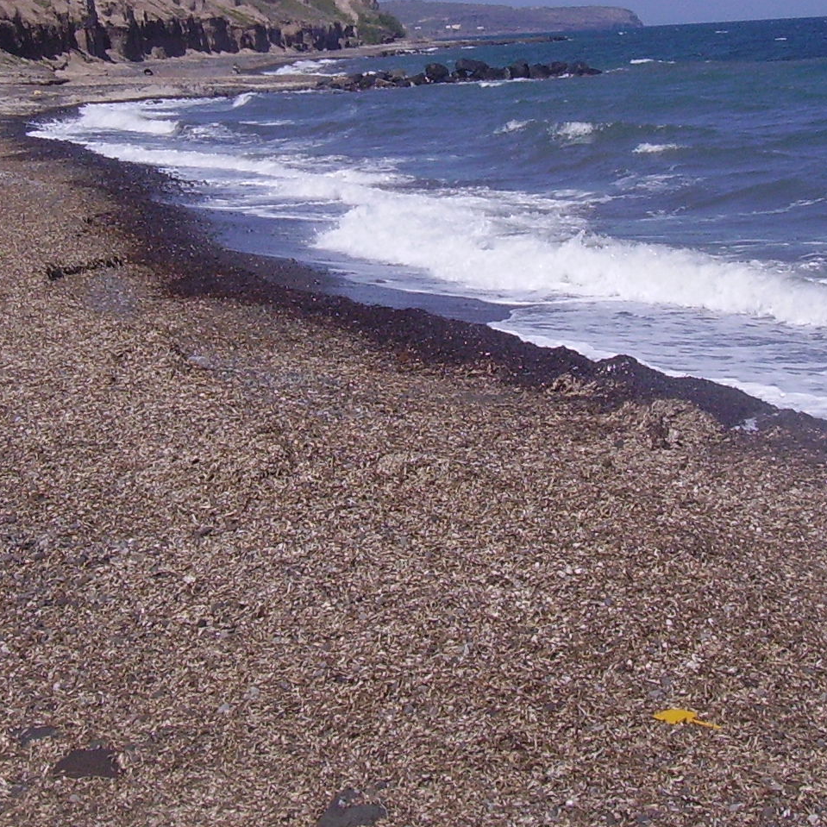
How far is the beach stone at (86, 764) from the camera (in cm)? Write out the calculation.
Endpoints: (51, 767), (122, 768)
True size ≈ 21.7 cm
Size in pixels = √((122 - 51)² + (768 - 767)²) = 71 px
Focal length ≈ 1430 px
Distance = focal length · true size / size in pixels = 1430 · 21.7 / 71 = 437.1 cm
